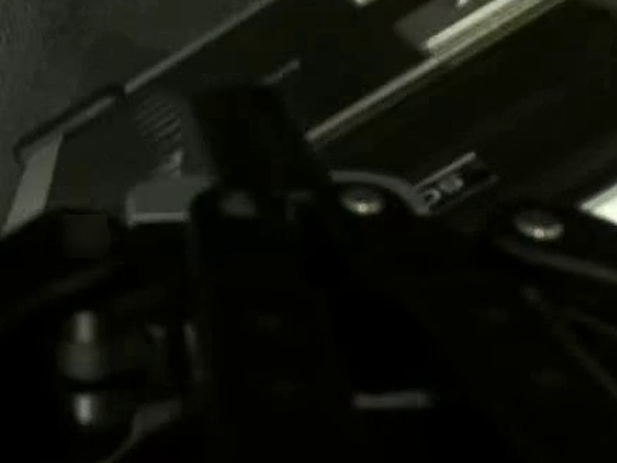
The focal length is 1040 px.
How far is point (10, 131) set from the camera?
1094 mm

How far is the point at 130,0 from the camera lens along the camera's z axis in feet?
3.505

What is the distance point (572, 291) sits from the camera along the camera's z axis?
0.123 metres

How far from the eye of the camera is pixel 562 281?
12.3 centimetres

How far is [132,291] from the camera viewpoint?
0.387ft

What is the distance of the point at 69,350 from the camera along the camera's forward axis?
0.374 ft
